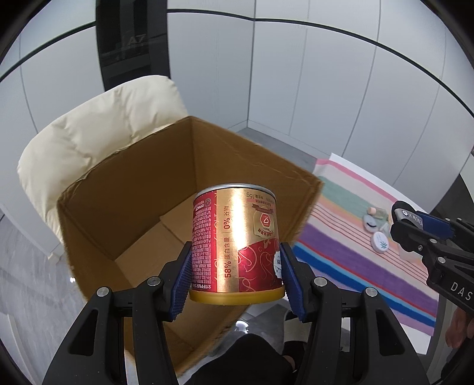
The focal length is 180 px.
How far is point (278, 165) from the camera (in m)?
0.264
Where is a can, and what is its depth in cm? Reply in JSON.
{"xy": [236, 243], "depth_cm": 8.4}
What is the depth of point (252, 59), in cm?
112.9
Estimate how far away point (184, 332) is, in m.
0.257
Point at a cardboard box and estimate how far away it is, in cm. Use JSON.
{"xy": [126, 217], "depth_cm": 31.2}
